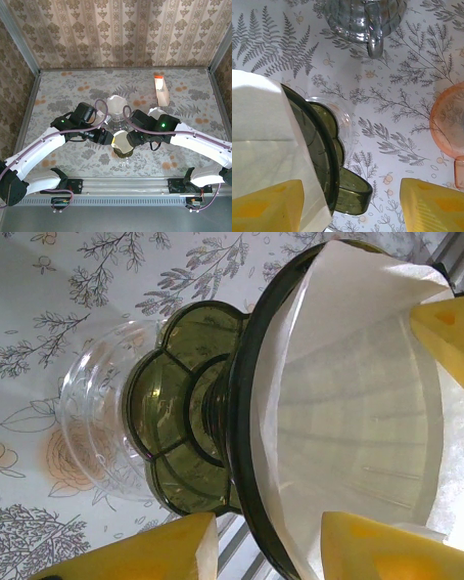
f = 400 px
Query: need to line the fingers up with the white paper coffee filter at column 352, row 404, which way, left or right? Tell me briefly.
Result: That's right.
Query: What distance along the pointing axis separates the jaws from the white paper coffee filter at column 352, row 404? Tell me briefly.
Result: 6.2 cm or so.
